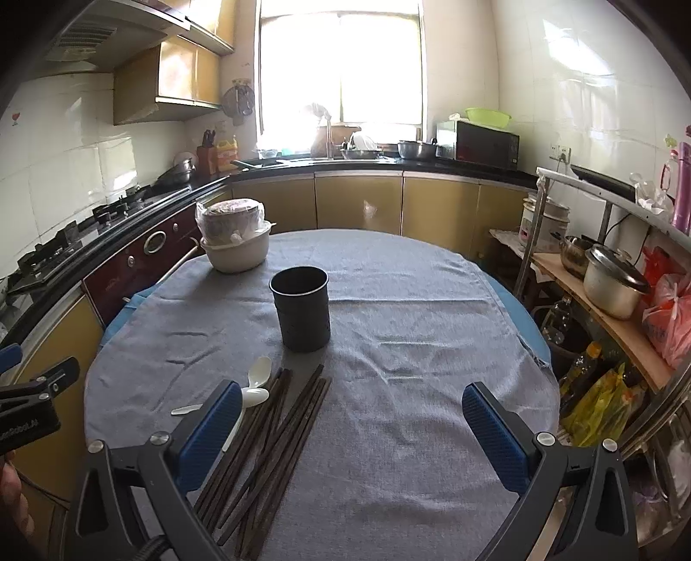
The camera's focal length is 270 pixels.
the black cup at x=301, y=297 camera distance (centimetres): 32.5
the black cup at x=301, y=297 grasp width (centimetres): 7.0
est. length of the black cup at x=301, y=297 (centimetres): 12.5
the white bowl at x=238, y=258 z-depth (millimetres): 558
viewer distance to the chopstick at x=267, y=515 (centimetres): 19.0
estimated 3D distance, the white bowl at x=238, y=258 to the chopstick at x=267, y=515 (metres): 0.511
